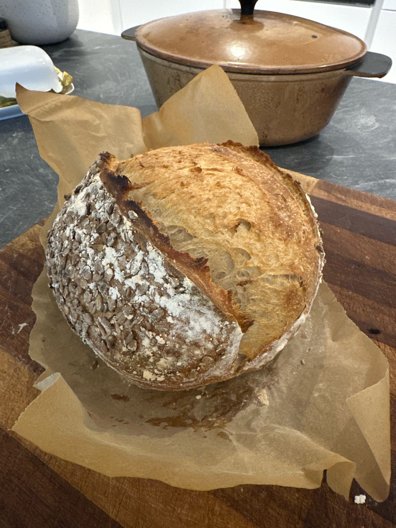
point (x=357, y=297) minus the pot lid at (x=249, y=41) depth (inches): -3.4
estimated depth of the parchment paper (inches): 16.9
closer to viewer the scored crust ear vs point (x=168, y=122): scored crust ear
